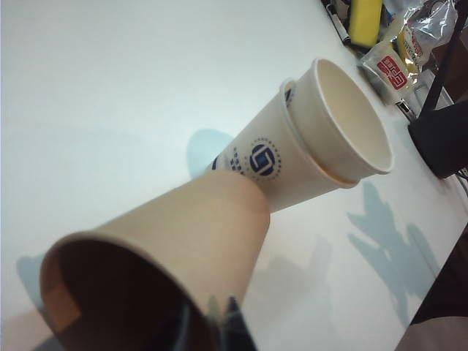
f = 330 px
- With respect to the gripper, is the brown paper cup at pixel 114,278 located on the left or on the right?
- left
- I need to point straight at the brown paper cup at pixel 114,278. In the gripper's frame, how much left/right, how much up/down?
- 5.0 centimeters to the left, 3.7 centimeters down
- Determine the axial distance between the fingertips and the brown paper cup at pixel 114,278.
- approximately 4.7 centimeters
